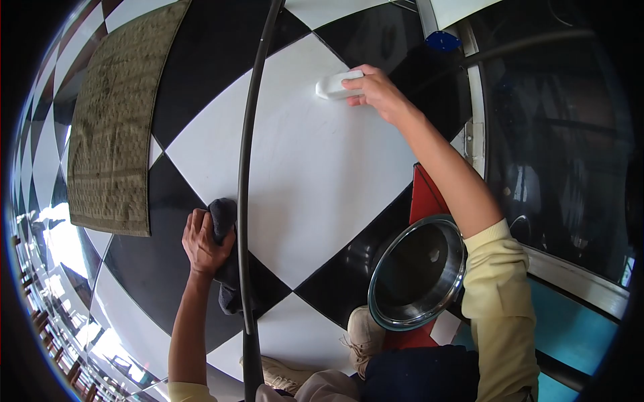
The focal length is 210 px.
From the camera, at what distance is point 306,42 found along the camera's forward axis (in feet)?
1.120

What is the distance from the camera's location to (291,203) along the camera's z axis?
1.268ft

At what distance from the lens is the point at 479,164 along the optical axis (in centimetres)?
43.8

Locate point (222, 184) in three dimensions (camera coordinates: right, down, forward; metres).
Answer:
(-0.192, -0.030, 0.352)

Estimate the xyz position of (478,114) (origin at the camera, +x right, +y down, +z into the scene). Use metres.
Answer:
(0.428, -0.241, 0.423)

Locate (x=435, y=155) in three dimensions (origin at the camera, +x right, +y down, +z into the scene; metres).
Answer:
(0.144, -0.060, 0.240)

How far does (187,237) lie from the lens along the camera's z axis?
0.304 meters

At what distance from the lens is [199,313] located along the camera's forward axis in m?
0.264

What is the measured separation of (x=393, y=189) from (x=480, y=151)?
0.292 m

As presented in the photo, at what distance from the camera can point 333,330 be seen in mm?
436

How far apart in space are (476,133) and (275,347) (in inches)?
31.01

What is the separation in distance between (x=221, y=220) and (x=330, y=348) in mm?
415

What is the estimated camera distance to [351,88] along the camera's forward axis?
1.007 feet

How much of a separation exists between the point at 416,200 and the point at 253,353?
45.1cm

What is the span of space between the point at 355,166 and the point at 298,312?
1.123 ft

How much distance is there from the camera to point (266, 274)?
1.299 feet

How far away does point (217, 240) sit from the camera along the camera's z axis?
319mm

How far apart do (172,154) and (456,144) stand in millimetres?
664
